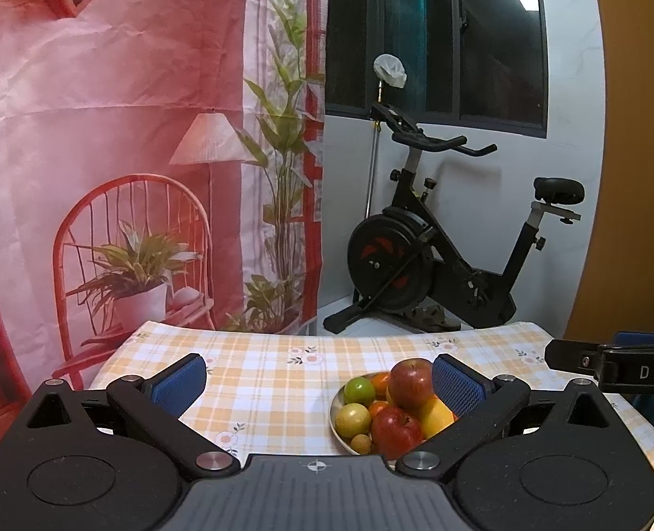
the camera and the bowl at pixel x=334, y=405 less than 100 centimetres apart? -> Yes
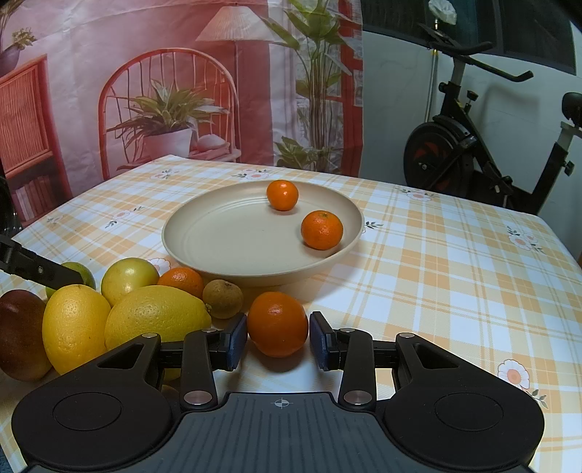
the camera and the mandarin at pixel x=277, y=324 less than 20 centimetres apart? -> Yes
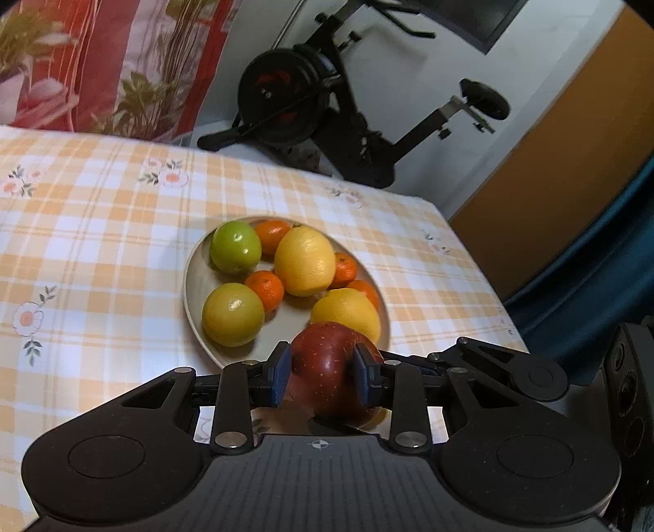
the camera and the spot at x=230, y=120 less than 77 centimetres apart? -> No
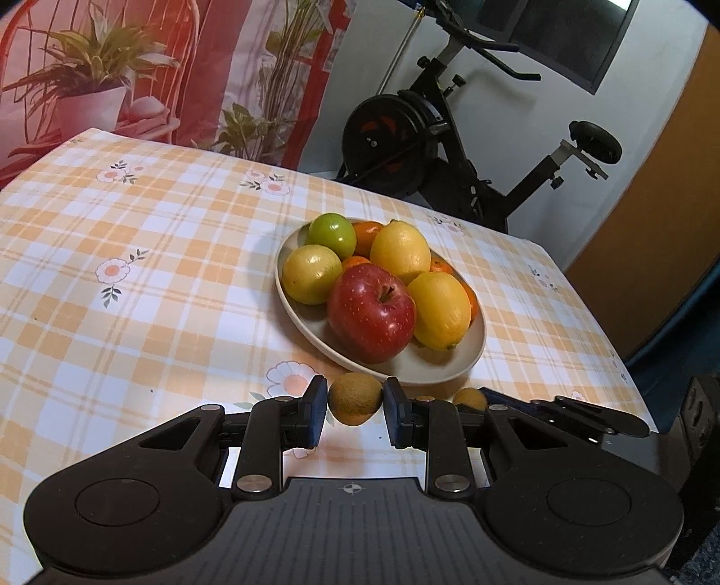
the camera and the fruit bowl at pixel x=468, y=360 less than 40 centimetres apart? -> Yes
